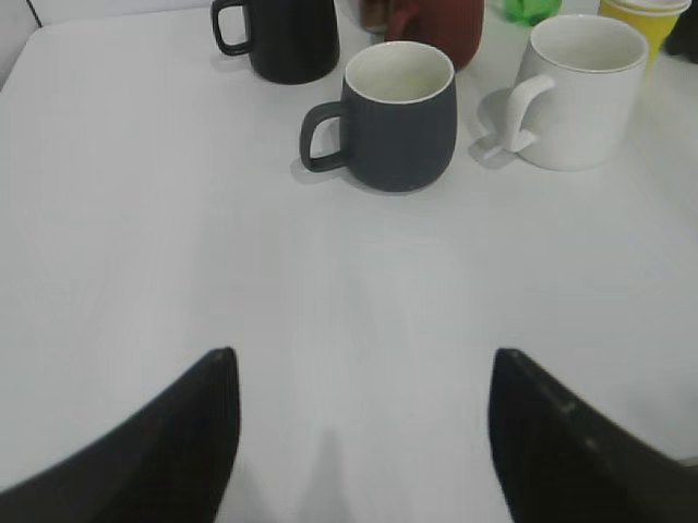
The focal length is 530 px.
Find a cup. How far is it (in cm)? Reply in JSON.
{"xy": [396, 111], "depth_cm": 35.3}
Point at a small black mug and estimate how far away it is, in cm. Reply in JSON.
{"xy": [291, 44], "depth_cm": 48.8}
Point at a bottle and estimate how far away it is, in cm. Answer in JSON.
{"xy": [372, 16], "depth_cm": 56.7}
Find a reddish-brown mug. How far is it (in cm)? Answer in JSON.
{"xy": [444, 24], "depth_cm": 47.2}
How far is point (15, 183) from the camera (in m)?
0.437
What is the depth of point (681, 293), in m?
0.338
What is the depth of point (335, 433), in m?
0.289
